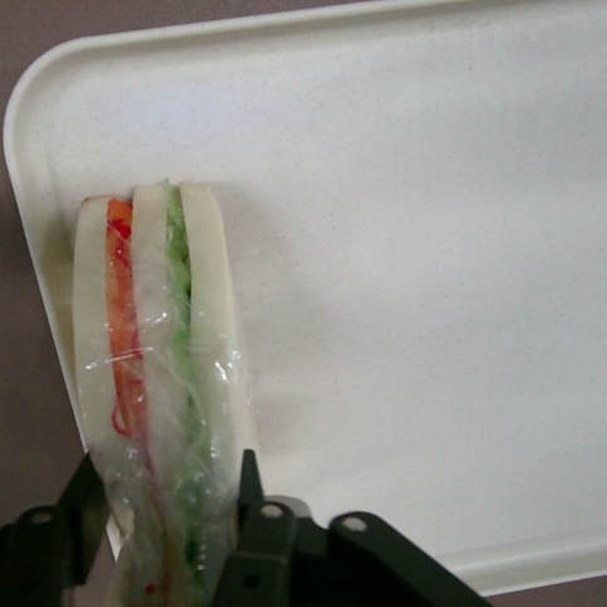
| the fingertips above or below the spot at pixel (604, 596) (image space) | above |
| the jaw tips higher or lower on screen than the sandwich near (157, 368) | lower |
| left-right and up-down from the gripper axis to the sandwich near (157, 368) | 8 millimeters left and 43 millimeters up |
